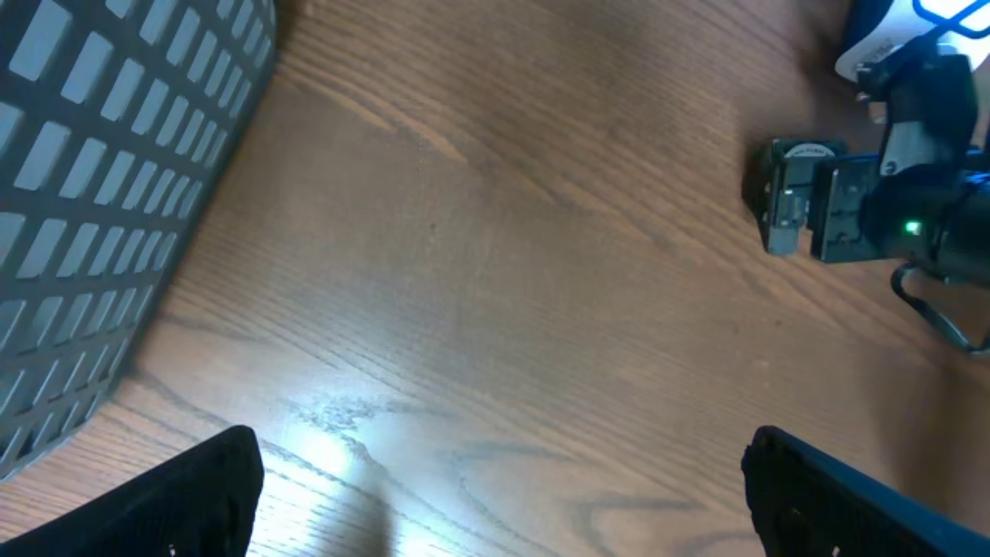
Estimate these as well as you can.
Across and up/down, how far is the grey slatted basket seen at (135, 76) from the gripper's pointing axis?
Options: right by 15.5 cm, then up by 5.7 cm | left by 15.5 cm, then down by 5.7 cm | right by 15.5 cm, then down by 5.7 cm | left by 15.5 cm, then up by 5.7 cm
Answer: left by 15.5 cm, then up by 5.7 cm
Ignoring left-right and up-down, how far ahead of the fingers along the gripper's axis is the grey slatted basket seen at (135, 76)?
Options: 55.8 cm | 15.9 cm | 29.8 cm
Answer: 15.9 cm
